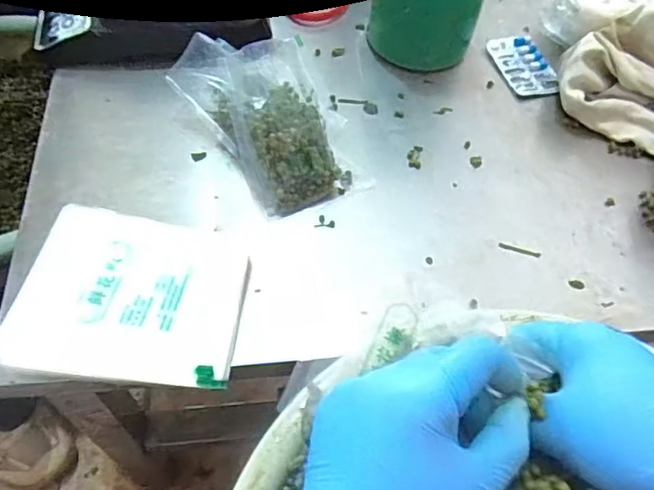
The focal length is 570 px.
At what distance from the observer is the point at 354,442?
0.240 m

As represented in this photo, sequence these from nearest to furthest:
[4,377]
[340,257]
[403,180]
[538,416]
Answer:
[538,416]
[4,377]
[340,257]
[403,180]

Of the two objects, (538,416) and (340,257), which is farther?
(340,257)

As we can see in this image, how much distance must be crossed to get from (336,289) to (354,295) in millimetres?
14

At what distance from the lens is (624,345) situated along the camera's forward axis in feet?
0.937

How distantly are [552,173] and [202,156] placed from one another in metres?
0.307

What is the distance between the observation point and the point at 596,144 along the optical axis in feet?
1.726

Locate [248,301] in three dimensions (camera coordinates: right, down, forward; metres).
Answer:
(-0.056, 0.040, 0.403)

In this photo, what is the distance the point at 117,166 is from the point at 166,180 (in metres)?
0.044

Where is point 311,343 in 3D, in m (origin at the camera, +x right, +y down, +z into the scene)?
(-0.011, 0.068, 0.389)

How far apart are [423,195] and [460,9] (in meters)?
0.198

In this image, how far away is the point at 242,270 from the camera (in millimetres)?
417

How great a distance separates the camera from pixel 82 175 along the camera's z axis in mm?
455

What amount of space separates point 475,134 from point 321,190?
0.544 ft

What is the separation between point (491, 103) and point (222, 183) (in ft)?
0.893

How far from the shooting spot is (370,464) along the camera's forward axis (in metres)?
0.233

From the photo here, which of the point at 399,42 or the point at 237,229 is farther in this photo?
the point at 399,42

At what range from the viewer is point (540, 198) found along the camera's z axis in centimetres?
48.2

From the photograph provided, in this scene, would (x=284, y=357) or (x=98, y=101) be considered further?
(x=98, y=101)

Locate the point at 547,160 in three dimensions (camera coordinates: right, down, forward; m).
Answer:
(0.199, -0.076, 0.511)

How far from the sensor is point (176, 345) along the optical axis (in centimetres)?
36.3

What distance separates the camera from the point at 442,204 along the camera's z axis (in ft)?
1.534

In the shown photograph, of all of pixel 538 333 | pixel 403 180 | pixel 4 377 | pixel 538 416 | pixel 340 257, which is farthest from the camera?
pixel 403 180
